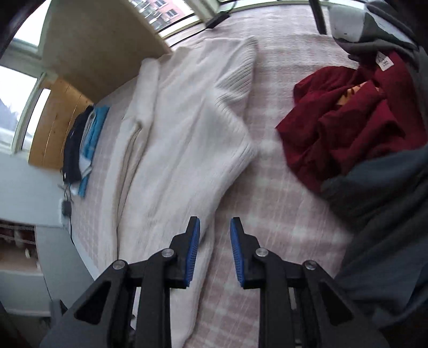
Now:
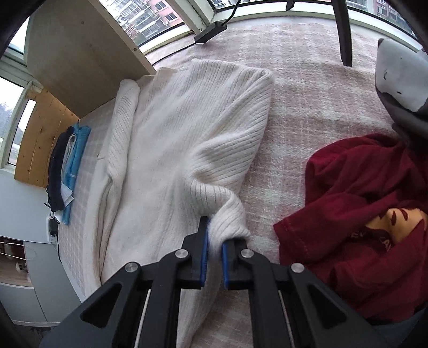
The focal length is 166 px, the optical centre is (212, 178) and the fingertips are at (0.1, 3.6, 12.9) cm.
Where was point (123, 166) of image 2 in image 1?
[150, 115]
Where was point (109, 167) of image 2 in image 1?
[137, 116]
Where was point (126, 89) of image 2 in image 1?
[149, 64]
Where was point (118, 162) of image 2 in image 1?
[147, 112]
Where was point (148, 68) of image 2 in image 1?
[166, 48]
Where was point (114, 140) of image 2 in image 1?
[142, 98]
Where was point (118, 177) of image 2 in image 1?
[147, 123]
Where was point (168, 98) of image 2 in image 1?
[187, 66]
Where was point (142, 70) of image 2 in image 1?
[161, 51]
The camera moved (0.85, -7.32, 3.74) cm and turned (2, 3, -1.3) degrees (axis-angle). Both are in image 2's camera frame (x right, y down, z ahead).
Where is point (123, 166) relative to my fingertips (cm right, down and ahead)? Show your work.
Match in image 1: (150, 115)
Lens distortion: too large to triangulate
Depth ≈ 18.7 cm
Right of the camera ≈ -11.3 cm
Down from the camera ≈ -1.4 cm
From the fingertips = (right, down, depth) - fingertips = (-11.3, -1.4, 18.7) - (0.1, 3.6, 12.9) = (-11.4, -5.0, 5.8) cm
Between the fingers? no
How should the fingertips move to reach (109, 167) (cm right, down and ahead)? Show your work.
Match in image 1: (137, 116)
Lens distortion: too large to triangulate
Depth ≈ 18.0 cm
Right of the camera ≈ -13.2 cm
Down from the camera ≈ -1.3 cm
From the fingertips = (right, down, depth) - fingertips = (-13.2, -1.3, 18.0) - (0.1, 3.6, 12.9) = (-13.3, -4.9, 5.1) cm
Between the fingers? no
